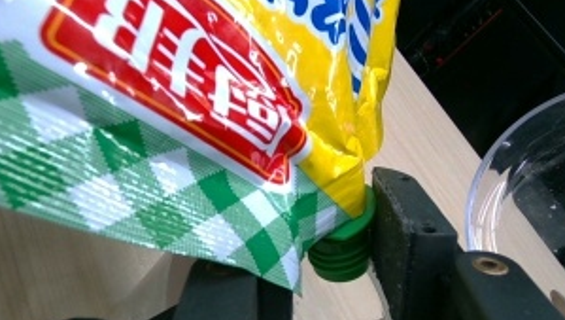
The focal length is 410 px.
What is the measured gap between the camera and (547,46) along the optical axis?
1052mm

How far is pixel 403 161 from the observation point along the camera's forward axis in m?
0.383

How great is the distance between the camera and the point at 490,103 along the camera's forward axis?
1768 millimetres

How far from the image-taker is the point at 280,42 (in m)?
0.069

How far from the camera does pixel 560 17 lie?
154.6cm

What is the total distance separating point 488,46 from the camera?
179.6 centimetres

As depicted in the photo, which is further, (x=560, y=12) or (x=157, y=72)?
(x=560, y=12)

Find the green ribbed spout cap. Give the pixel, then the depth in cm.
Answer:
(342, 245), 9.0 cm

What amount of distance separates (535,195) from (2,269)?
0.606ft

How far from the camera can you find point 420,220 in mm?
76

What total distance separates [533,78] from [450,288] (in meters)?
1.906

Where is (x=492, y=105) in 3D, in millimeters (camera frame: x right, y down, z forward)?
(918, -239, 1763)

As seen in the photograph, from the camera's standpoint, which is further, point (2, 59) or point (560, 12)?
point (560, 12)

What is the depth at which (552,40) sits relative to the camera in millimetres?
1042

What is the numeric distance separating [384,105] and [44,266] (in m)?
0.360

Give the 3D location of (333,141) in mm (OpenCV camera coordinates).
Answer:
(10, -4, 78)

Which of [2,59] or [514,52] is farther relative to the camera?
[514,52]
